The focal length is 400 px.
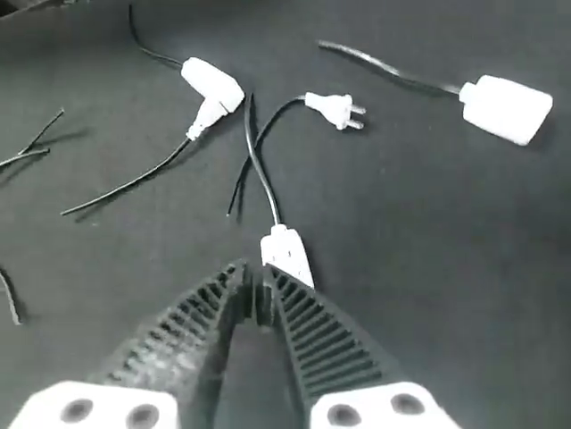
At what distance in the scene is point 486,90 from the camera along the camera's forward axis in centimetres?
28.3

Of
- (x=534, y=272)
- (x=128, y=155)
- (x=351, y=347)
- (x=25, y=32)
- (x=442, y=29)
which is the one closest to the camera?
(x=351, y=347)

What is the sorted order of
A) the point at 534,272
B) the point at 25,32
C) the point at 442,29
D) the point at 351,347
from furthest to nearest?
the point at 25,32 → the point at 442,29 → the point at 534,272 → the point at 351,347

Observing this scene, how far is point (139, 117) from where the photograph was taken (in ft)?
1.19

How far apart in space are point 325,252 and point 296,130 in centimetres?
10.0

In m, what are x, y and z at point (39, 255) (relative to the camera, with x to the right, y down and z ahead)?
(-0.212, 0.041, 0.359)

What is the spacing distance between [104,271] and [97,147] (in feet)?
0.37

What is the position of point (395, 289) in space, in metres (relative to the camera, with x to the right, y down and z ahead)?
(0.080, 0.056, 0.282)

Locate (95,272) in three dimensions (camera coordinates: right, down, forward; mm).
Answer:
(-155, 53, 342)

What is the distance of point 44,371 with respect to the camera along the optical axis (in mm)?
335

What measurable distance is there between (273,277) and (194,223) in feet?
0.70

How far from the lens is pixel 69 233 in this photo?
0.36m

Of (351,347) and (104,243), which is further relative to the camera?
(104,243)

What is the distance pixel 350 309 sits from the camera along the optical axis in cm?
28.7

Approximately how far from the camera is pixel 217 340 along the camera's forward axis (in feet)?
0.32

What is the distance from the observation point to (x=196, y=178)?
1.106ft

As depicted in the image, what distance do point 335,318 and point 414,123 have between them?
23.6 cm

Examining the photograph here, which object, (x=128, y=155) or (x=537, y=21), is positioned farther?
(x=128, y=155)

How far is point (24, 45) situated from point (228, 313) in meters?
0.44

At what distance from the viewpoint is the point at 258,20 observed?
1.160ft

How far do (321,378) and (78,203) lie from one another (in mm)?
335

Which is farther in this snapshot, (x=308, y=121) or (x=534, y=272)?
(x=308, y=121)

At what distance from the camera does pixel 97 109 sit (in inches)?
14.80
